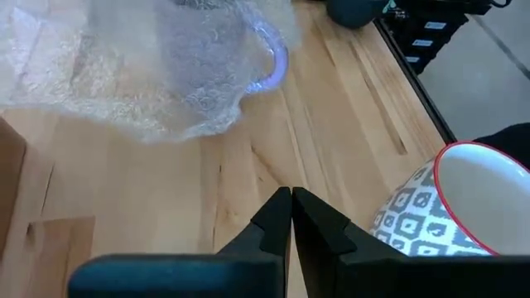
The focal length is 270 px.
Prompt: left/right + up/down from the gripper's centerline to the patterned mug at <464, 213>
Use metres.
Response: Right: 0.142m / down: 0.060m.

Prompt: How far is the patterned mug at <464, 213> in front of your fingers, counting only the gripper's forward direction? Use metres.
Response: 0.080m.

